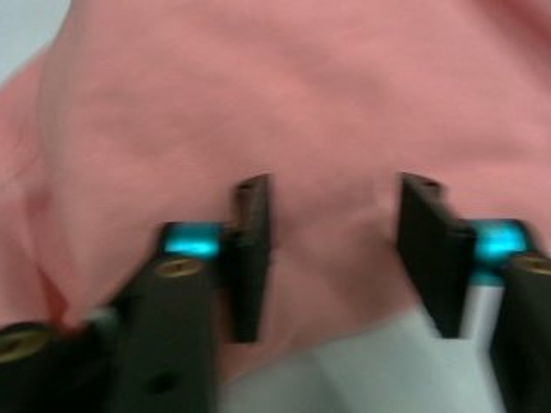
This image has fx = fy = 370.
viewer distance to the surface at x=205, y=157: 0.13 m
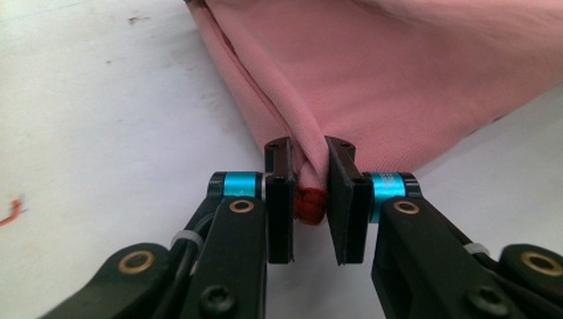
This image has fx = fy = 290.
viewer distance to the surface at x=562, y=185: 0.13 m
